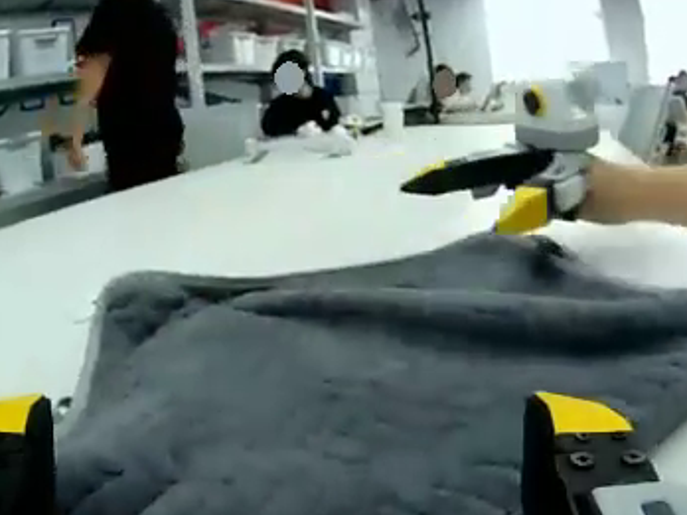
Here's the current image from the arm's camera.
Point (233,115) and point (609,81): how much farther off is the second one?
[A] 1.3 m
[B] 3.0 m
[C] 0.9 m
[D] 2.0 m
D
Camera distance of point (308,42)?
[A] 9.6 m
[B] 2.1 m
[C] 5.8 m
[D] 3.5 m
D
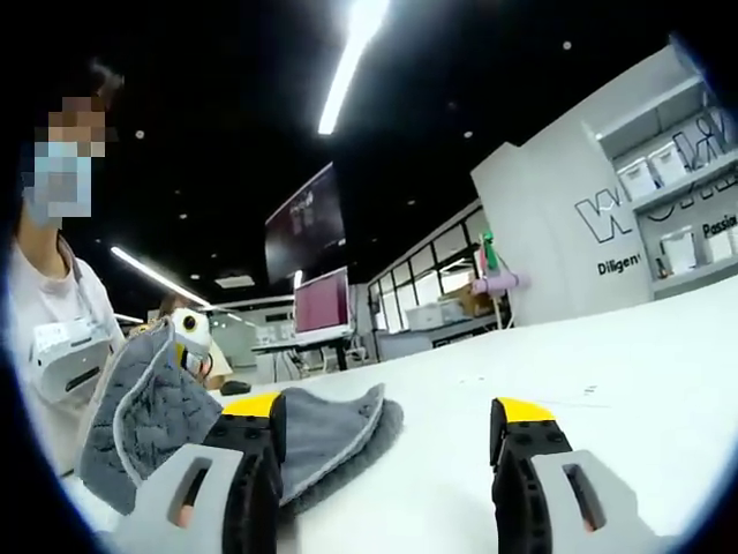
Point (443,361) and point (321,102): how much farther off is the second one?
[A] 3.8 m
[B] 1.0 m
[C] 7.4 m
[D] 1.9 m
B
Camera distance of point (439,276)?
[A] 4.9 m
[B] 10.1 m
A
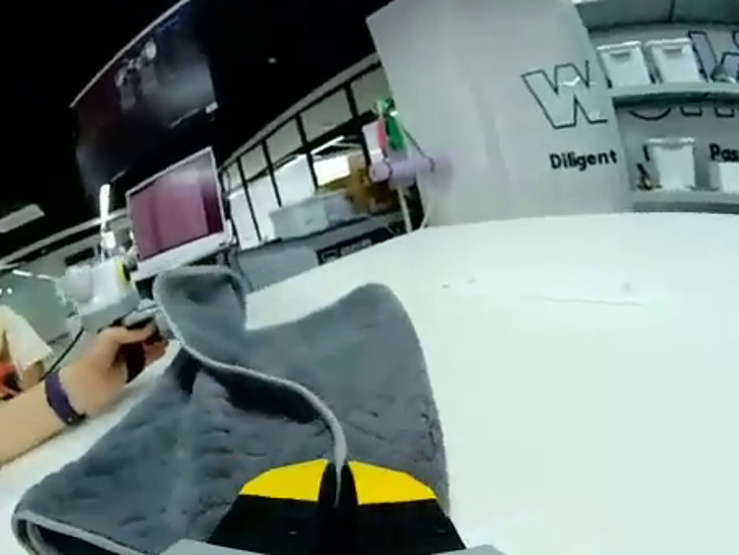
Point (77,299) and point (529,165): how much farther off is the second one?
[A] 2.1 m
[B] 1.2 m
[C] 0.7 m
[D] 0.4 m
A
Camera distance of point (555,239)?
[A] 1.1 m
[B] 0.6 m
B
